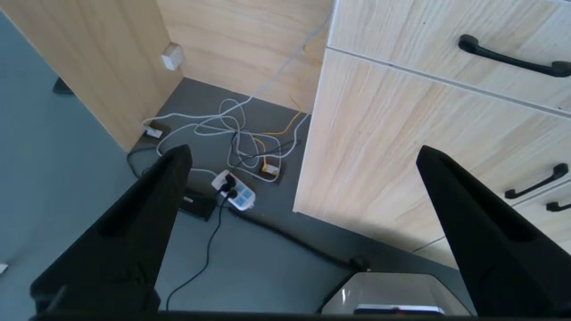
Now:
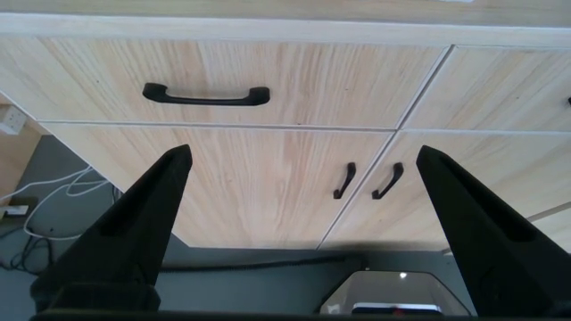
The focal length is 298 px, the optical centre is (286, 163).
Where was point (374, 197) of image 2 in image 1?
[548, 208]
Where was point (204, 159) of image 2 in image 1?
[424, 121]
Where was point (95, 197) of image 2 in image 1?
[218, 141]
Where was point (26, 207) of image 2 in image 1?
[160, 132]
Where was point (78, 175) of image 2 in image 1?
[209, 118]
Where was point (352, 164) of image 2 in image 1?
[565, 165]
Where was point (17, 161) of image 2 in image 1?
[165, 92]
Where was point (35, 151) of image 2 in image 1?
[177, 88]
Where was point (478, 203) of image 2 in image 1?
on the gripper
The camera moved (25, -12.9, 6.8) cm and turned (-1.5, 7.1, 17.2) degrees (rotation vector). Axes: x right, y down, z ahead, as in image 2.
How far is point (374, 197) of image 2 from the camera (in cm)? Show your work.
In image 1: (548, 208)
Lens distortion: small
Without the rotation = (548, 208) rotated by (1.5, -7.1, -17.2) degrees = (489, 130)
Parallax in x = 489 - 374 = 115 px
Pixels from centre = 489 - 286 = 203 px
Depth = (focal length × move right - pixels from centre × move ahead) / parallax = (298 × 25 - 203 × 6.8) / 115 = (7450 - 1380.4) / 115 = 6069.6 / 115 = 52.8 cm
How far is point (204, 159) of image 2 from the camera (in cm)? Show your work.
In image 1: (424, 121)
Lens distortion: small
Without the rotation = (424, 121) rotated by (1.5, -7.1, -17.2) degrees = (364, 83)
Parallax in x = 364 - 204 = 160 px
Pixels from centre = 364 - 286 = 78 px
Depth = (focal length × move right - pixels from centre × move ahead) / parallax = (298 × 25 - 78 × 6.8) / 160 = (7450 - 530.4) / 160 = 6919.6 / 160 = 43.2 cm
